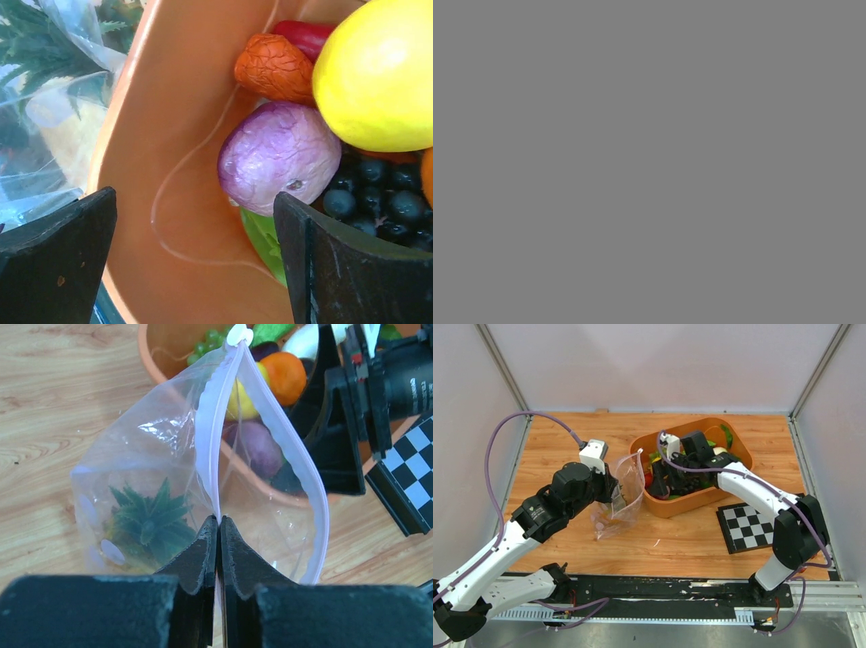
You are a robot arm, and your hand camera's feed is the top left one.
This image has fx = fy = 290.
Prompt: In three-dimensional space, how far apart are the yellow fruit at (402, 75) and point (67, 298)? Report lengths in cm. Tell me briefly.
Response: About 15.4 cm apart.

Prompt: From the viewpoint of this shot, is point (342, 27) under 21 cm away?
Response: yes

Prompt: Identify whichever of point (10, 271) and point (67, 298) lies farther from the camera. Tell me briefly.
Response: That's point (67, 298).

